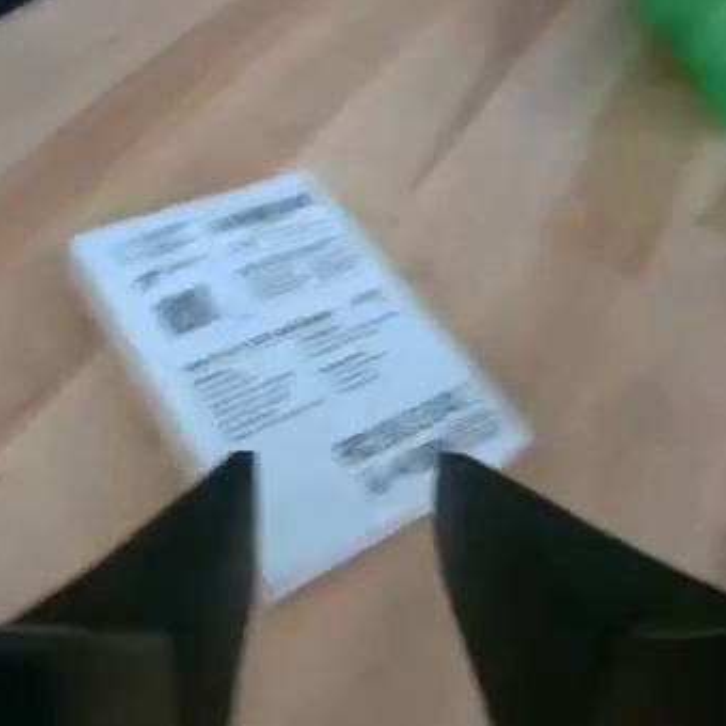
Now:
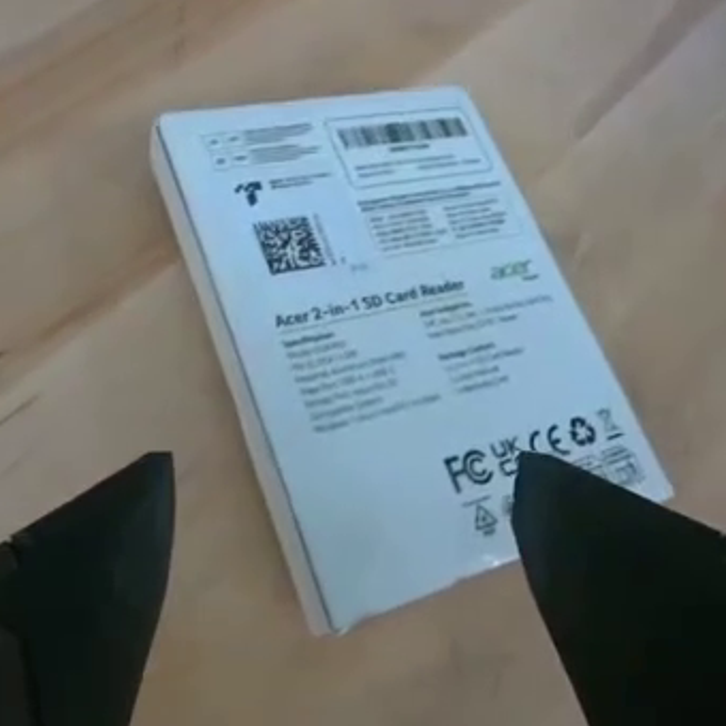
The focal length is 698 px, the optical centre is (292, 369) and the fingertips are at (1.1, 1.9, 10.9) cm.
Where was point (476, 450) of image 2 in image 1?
[361, 433]
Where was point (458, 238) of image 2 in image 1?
[320, 279]
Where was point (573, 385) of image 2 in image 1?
[433, 371]
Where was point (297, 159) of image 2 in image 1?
[183, 247]
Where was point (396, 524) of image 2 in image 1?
[305, 499]
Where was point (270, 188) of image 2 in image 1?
[165, 273]
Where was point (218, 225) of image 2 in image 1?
[130, 307]
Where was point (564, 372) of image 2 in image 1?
[424, 363]
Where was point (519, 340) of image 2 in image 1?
[383, 346]
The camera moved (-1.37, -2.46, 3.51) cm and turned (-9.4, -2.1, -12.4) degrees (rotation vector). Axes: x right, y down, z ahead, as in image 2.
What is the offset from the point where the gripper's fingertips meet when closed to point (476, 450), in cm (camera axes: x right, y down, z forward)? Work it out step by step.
Match in image 1: (361, 433)
Lens distortion: small
Without the rotation = (361, 433) rotated by (9.4, 2.1, 12.4) degrees = (383, 335)
Parallax in y = 335 - 450 = -115 px
Pixels from centre = 335 - 369 = -34 px
Depth = (focal length * move down - pixels from centre * move ahead) / parallax = (698 * (-2.46) - (-34) * 3.51) / (-115) = (-1717.08 - (-119.34)) / (-115) = -1597.74 / (-115) = 13.9 cm
Right of the camera = (x - centre x) * depth / focal length = (476 - 292) * 13.9 / 698 = 3.7 cm
Down from the camera = (y - centre y) * depth / focal length = (450 - 369) * 13.9 / 698 = 1.6 cm
From the fingertips = (right, down, depth) - fingertips = (3.7, 1.6, 13.9) - (1.1, 1.9, 10.9) = (2.6, -0.3, 3.0) cm
Between the fingers? no
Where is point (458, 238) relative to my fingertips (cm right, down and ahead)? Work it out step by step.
Match in image 1: (320, 279)
Lens distortion: small
Without the rotation = (320, 279) rotated by (9.4, 2.1, 12.4) degrees = (379, 171)
Parallax in x = 379 - 458 = -79 px
Pixels from centre = 379 - 292 = 87 px
Depth = (focal length * move right - pixels from centre * move ahead) / parallax = (698 * (-1.37) - 87 * 3.51) / (-79) = (-956.26 - 305.37) / (-79) = -1261.63 / (-79) = 16.0 cm
Right of the camera = (x - centre x) * depth / focal length = (458 - 292) * 16.0 / 698 = 3.8 cm
Down from the camera = (y - centre y) * depth / focal length = (238 - 369) * 16.0 / 698 = -3.0 cm
From the fingertips = (right, down, depth) - fingertips = (3.8, -3.0, 16.0) - (1.1, 1.9, 10.9) = (2.7, -4.9, 5.1) cm
Between the fingers? no
